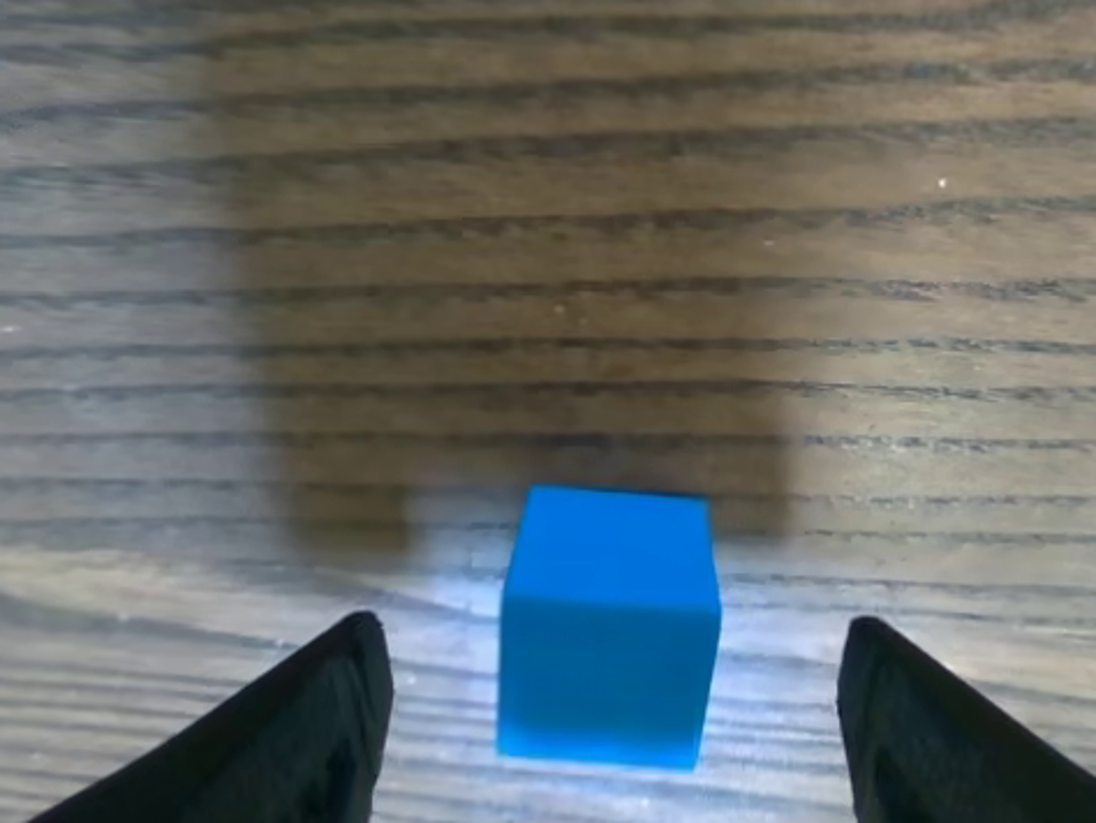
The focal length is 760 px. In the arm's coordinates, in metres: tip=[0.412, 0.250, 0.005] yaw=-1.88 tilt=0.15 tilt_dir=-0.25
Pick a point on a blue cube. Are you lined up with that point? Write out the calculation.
Blue cube: at (609, 623)
Spot straight below the gripper: (618, 654)
Gap right in the picture ≈ -0.002 m
Gap up in the picture ≈ 0.009 m
Picture right, in the arm's axes = (cos(yaw), sin(yaw)) = (cos(-1.88), sin(-1.88)) = (-0.304, -0.953)
Picture up, in the arm's axes = (-sin(yaw), cos(yaw)) = (0.953, -0.304)
Move = gap right × picture right + gap up × picture up = -0.002 × (-0.304, -0.953) + 0.009 × (0.953, -0.304) = (0.009, -0.001) m
Target = tip + move = (0.412, 0.250) + (0.009, -0.001) = (0.421, 0.249) m
Distance to move = √(0.009² + (-0.001)²) = 0.009 m
Lined up (within 0.02 m)? 0.009 < 0.02, so yes
